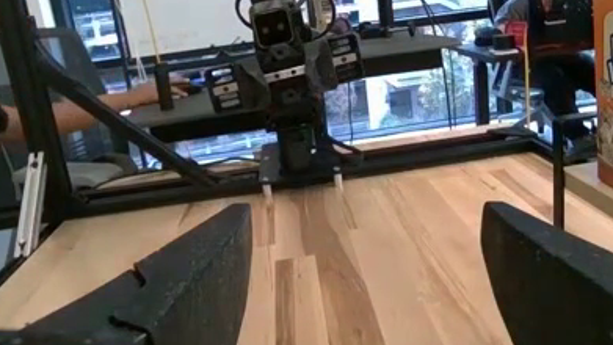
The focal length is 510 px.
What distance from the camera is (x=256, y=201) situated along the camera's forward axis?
748mm

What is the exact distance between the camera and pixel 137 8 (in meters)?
3.34

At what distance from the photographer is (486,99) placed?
277.9 cm

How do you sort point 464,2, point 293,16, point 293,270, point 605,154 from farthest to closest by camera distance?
1. point 464,2
2. point 293,16
3. point 293,270
4. point 605,154

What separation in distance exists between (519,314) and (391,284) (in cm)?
41.5

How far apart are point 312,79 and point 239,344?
0.915ft

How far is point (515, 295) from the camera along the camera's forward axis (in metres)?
0.09

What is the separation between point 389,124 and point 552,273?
3.22m

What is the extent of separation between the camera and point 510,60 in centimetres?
237.4

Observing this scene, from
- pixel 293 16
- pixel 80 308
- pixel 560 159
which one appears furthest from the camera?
pixel 293 16

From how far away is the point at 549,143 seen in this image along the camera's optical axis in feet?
2.53

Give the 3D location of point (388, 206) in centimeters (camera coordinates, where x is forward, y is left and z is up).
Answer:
(67.2, -10.8, -4.3)

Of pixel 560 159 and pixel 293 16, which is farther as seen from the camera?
pixel 293 16

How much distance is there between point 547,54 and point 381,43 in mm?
1387

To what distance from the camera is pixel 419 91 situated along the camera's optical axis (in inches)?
125.40

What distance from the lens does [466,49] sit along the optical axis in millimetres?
2604

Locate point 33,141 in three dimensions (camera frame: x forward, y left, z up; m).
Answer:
(0.728, 0.385, 0.044)

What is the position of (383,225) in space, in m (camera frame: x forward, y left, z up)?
(0.617, -0.094, -0.062)

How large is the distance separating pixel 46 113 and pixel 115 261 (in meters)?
0.25

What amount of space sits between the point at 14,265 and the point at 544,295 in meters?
0.70

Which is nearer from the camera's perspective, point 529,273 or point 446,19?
point 529,273

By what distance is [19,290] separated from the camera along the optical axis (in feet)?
1.92

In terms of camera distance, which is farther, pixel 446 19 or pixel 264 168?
pixel 446 19
